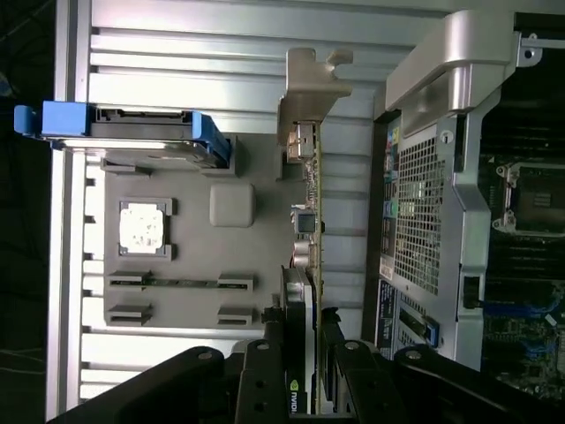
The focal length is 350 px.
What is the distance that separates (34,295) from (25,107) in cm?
132.7

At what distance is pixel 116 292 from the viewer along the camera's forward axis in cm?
36.4

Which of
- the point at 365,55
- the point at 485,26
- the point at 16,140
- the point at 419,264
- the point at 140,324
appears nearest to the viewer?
the point at 485,26

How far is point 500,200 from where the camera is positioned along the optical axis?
356 millimetres

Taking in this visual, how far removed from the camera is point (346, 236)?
1.230 ft

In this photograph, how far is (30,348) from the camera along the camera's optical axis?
125.7cm

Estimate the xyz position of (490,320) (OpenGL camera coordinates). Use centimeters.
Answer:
(21.9, -10.9, -36.1)

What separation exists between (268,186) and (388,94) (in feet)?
0.477

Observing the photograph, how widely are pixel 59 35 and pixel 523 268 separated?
1.789 feet

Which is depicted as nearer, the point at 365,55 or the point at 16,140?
the point at 365,55

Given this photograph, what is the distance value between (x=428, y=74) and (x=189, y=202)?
0.250m

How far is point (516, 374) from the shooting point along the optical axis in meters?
0.362

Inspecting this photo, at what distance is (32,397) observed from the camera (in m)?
1.263

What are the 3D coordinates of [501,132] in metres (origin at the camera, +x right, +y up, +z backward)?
(0.225, 0.086, -0.351)

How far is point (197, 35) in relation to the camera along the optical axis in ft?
1.198

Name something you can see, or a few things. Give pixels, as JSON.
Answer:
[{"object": "graphics card", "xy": [312, 190]}]

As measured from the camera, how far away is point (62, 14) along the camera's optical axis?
1.190 feet

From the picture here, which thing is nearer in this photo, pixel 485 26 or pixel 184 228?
pixel 485 26
